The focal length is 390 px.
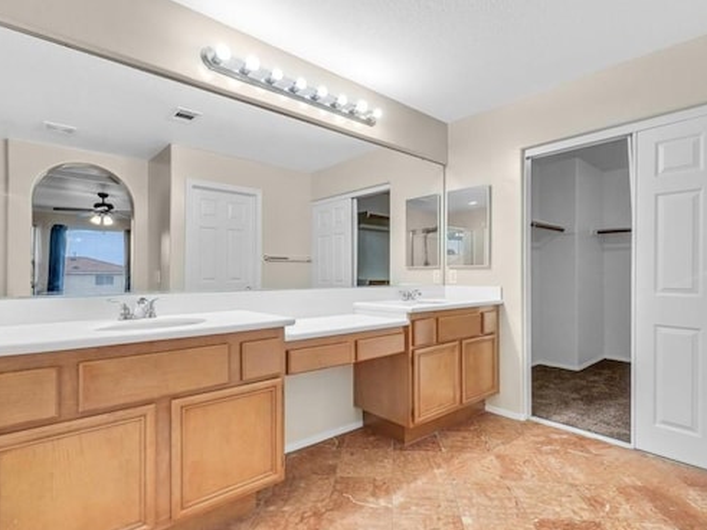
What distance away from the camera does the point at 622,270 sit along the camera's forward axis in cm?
428

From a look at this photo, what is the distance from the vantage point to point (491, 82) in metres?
2.54

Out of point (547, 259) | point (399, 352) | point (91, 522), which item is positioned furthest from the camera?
point (547, 259)

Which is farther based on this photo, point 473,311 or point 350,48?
point 473,311

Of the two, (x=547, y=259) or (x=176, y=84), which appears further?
(x=547, y=259)

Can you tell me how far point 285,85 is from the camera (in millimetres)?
2211

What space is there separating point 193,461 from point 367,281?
159cm

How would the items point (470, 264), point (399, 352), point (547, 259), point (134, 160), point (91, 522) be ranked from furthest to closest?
point (547, 259), point (470, 264), point (399, 352), point (134, 160), point (91, 522)

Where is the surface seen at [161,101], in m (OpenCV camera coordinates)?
(-0.90, -0.77, 1.93)

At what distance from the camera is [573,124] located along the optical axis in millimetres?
2478

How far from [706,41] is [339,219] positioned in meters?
2.23

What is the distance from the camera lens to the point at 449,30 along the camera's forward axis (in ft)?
6.58

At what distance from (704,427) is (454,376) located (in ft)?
4.37

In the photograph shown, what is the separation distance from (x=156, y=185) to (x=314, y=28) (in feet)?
3.64

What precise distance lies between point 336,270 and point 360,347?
66 cm

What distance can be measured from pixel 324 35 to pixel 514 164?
5.10 feet

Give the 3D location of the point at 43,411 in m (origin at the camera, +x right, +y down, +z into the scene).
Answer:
(-0.91, 0.43, 1.21)

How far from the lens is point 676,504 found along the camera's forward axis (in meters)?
1.65

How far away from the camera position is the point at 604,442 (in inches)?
90.3

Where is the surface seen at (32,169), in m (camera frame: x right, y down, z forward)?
(-1.29, -0.38, 1.67)

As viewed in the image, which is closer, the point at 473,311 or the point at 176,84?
the point at 176,84

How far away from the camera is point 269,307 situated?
226 cm

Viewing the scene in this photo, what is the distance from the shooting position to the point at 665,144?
212 cm
